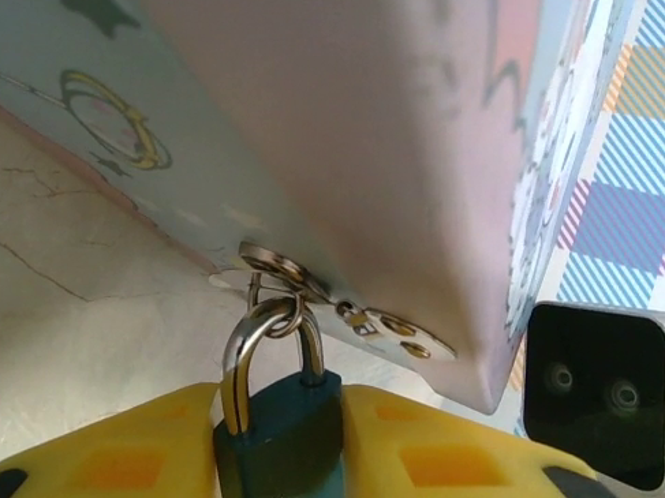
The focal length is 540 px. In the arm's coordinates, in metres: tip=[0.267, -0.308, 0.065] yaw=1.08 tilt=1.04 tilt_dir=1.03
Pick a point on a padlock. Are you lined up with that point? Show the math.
Padlock: pixel (283, 455)
Where the gripper would land if it went straight down: (282, 413)
Error right in the picture: about -0.009 m
Error up in the picture: about 0.002 m
Picture right, in the arm's axes = (cos(yaw), sin(yaw)) = (cos(1.08), sin(1.08)) = (0.471, 0.882)
Picture up, in the arm's axes = (-sin(yaw), cos(yaw)) = (-0.882, 0.471)
Move = error right * picture right + error up * picture up = -0.009 * (0.471, 0.882) + 0.002 * (-0.882, 0.471) = (-0.006, -0.007) m
New position = tip + move = (0.267, -0.308) + (-0.006, -0.007) = (0.261, -0.315) m
Length of the move = sqrt((-0.006)^2 + (-0.007)^2) = 0.009 m
Lined up (within 0.02 m)? 0.009 < 0.02, so yes
